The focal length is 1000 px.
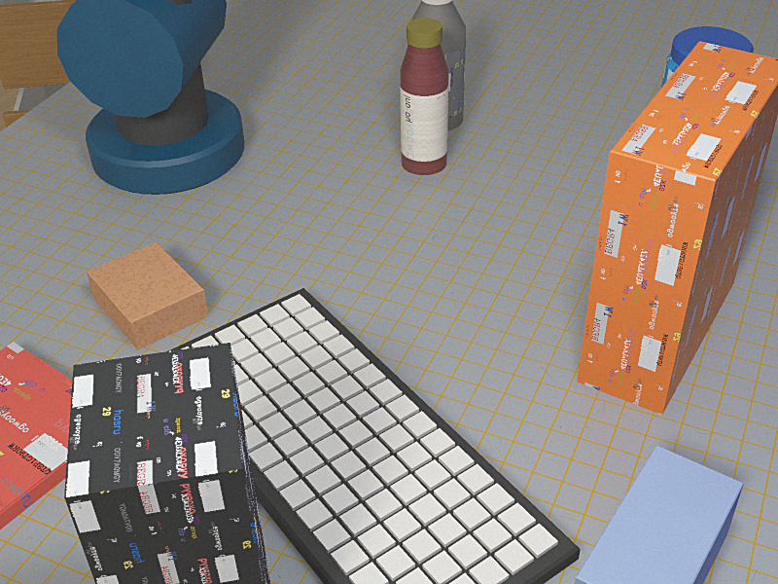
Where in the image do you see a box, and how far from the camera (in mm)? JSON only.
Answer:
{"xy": [676, 222], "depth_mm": 587}

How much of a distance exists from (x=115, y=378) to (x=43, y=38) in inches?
50.91

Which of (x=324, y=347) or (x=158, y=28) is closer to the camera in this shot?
(x=324, y=347)

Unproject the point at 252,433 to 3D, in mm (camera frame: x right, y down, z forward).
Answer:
(-89, 92, 654)

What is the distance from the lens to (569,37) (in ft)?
3.67

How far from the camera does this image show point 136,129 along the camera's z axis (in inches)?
34.91

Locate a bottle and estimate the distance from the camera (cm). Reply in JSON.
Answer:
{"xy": [424, 99], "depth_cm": 86.2}

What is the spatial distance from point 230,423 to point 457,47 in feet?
1.93

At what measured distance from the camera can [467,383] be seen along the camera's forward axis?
0.71 meters

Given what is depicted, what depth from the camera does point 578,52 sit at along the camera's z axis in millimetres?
1090

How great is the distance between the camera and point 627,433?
670 millimetres

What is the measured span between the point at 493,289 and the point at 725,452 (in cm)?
21.8

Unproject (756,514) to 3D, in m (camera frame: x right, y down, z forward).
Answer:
(0.226, 0.137, 0.617)

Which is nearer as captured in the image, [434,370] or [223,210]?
[434,370]

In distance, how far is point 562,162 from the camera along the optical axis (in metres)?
0.92

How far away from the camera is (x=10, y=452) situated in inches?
25.66

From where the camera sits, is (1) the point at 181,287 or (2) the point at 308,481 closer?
(2) the point at 308,481

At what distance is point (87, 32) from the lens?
2.662 feet

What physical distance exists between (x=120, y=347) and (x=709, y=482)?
0.42m
